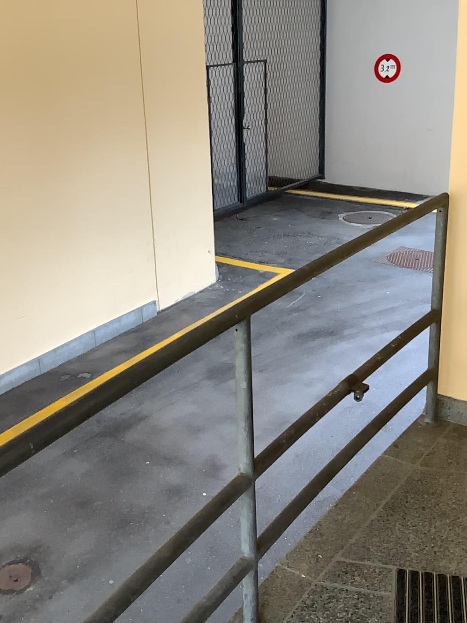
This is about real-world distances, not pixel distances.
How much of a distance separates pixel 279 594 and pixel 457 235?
1.46 metres

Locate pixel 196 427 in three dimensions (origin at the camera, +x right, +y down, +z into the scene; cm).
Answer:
(-24, 75, 486)

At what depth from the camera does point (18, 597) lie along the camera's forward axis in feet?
11.3

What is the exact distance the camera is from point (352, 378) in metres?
2.42

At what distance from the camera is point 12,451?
3.90 ft

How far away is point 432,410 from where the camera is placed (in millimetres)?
3087

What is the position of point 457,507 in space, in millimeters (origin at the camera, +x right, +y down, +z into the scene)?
(740, 648, 2530)

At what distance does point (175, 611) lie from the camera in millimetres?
3005

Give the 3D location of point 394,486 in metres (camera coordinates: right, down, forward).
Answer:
(0.56, 0.61, 2.67)

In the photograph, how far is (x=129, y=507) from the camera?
4051 millimetres

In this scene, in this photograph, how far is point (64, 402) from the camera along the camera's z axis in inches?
49.9

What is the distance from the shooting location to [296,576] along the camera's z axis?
7.30 feet

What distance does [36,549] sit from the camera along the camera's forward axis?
3767mm

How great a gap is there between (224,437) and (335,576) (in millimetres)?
2527
